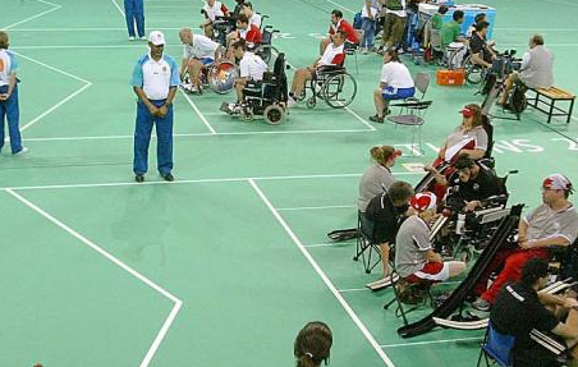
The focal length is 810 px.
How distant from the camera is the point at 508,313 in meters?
6.98

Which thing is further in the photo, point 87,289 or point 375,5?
point 375,5

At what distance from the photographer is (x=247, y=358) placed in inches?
303

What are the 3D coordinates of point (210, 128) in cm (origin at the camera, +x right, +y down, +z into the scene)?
(-138, -97, 1418)

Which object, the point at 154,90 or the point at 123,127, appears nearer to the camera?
the point at 154,90

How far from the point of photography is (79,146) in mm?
12946

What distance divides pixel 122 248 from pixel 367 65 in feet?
35.2

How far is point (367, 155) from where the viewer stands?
13220 mm

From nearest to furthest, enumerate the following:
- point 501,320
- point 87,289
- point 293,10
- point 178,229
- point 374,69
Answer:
point 501,320 → point 87,289 → point 178,229 → point 374,69 → point 293,10

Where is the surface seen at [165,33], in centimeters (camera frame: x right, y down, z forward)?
(-318, -385, 2070)

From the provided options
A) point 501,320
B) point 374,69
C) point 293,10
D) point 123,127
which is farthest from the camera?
point 293,10

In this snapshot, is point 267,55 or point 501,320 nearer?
point 501,320

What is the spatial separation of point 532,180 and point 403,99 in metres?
3.06

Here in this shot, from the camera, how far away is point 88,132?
13.6 metres

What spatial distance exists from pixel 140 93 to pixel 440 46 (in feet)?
32.2

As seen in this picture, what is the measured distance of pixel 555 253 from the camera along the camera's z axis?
28.1 ft

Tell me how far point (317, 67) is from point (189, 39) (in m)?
2.54

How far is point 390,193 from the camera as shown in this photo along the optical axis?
8704 millimetres

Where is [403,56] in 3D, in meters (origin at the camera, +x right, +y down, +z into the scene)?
(2.82, -3.13, 20.18)

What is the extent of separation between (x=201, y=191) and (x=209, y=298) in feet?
9.88

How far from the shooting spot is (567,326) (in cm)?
729

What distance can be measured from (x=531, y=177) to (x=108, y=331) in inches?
292

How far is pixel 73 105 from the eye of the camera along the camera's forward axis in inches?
587
